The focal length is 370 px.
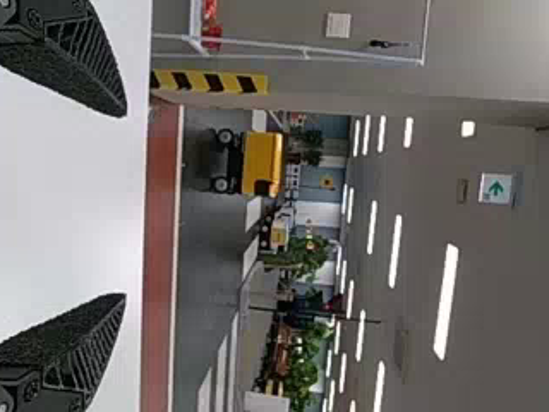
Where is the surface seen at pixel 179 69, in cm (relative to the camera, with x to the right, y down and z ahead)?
(-54.2, -77.7, 210.1)

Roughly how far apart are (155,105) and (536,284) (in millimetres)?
2932

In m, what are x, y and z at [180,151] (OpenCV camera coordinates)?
(-0.801, -0.464, 3.175)

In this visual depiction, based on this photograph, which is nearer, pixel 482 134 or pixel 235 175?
pixel 482 134

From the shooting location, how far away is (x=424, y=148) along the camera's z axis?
17.798ft

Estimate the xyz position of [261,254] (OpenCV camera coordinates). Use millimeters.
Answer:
(-314, 1192, 9087)

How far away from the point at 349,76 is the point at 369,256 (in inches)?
295.27

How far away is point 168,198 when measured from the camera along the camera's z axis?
115.91 inches

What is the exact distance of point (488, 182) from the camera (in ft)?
9.541

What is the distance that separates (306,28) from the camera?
2.026m

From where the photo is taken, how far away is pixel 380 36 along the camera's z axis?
78.11 inches

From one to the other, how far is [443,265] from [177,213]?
3.083 meters

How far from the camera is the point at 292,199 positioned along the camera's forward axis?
12.017 meters

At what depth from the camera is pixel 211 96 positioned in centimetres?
244.9

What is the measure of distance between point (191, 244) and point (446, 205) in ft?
9.756

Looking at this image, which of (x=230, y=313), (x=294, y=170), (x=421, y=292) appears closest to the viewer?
(x=421, y=292)

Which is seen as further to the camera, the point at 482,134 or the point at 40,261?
the point at 482,134

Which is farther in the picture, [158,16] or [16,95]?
[158,16]

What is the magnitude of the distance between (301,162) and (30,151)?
1204.5cm

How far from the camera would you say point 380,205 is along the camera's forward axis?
828.1 centimetres

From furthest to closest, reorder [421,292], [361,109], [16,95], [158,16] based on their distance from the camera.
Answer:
[421,292] → [361,109] → [158,16] → [16,95]

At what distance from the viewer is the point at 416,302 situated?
5215mm

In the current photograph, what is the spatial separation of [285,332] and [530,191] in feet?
36.104
